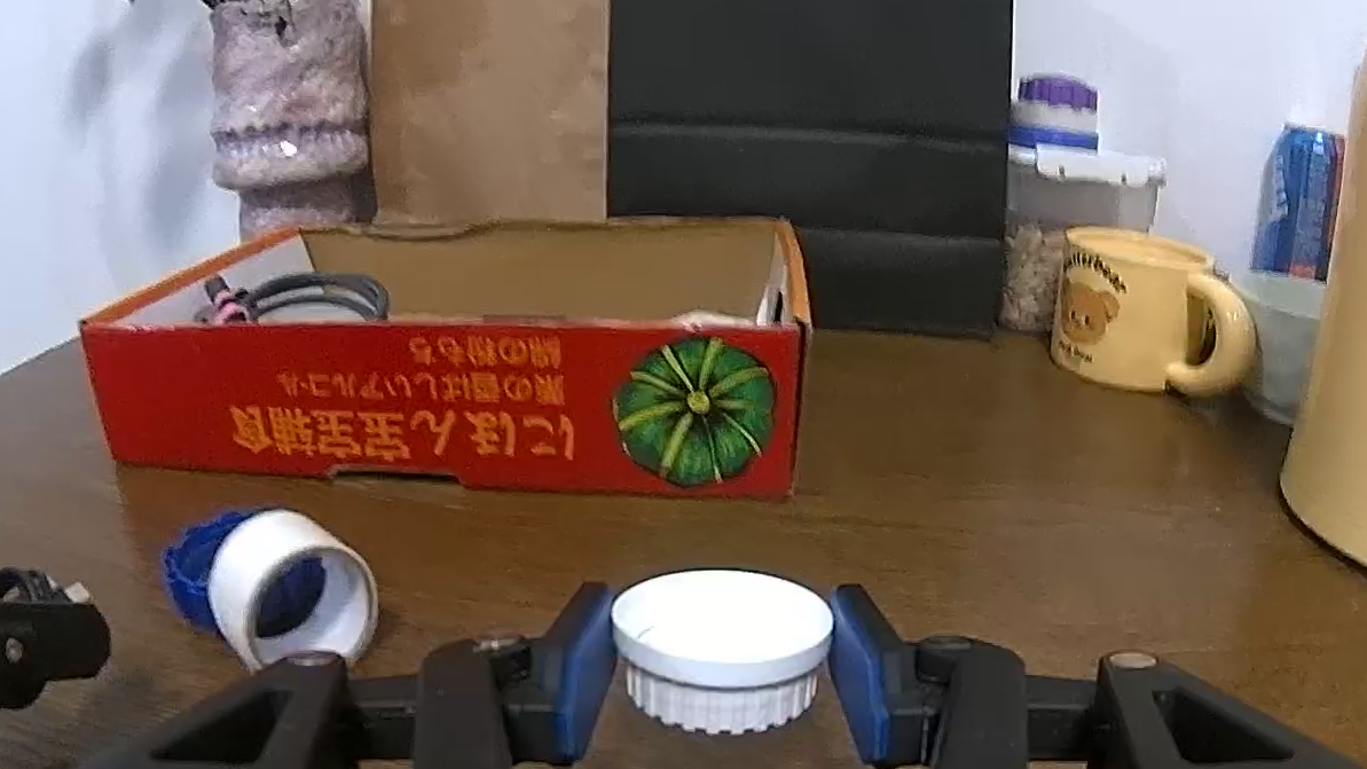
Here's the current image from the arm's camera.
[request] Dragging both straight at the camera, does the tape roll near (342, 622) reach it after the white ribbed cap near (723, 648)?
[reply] Yes
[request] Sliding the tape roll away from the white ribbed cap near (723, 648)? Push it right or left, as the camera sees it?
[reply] Left
